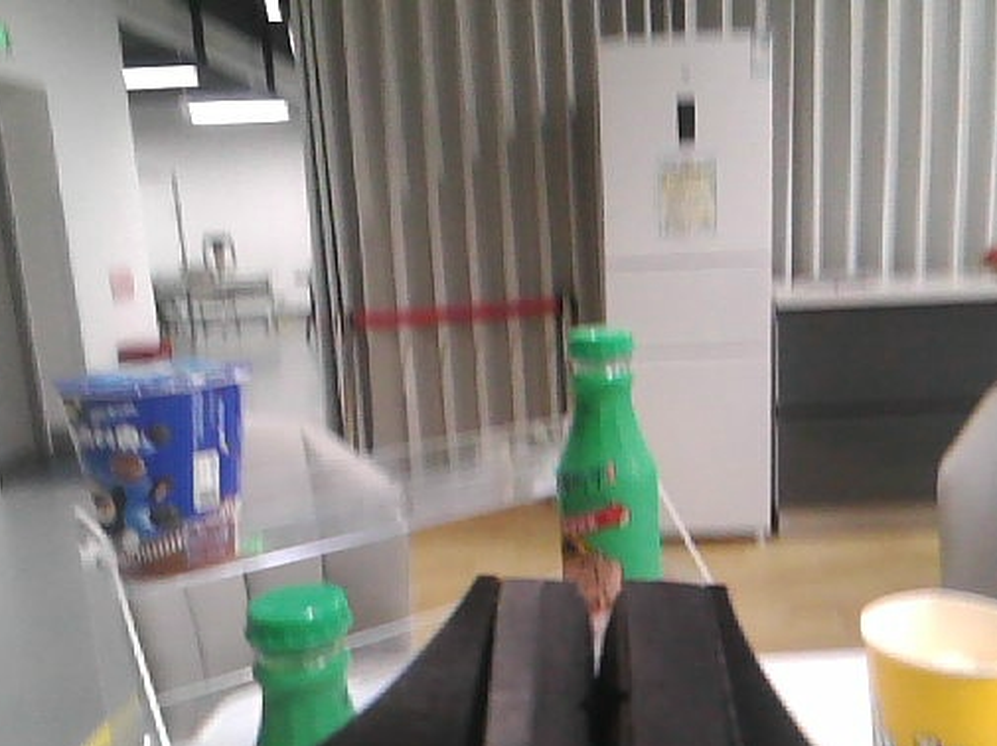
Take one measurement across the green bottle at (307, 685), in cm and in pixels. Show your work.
Actual size ~ 3.5 cm
Endpoints: (260, 685), (345, 686)
Apparent size = sqrt((345 - 260)**2 + (686 - 685)**2) = 85 px
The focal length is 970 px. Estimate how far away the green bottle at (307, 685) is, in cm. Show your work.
Distance from the camera = focal length * actual size / apparent size = 970 * 3.5 / 85 = 39.9 cm
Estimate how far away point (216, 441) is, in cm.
51.0
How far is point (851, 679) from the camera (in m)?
0.961
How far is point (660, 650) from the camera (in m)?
0.097
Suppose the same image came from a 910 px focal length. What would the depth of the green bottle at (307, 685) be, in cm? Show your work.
Distance from the camera = focal length * actual size / apparent size = 910 * 3.5 / 85 = 37.5 cm
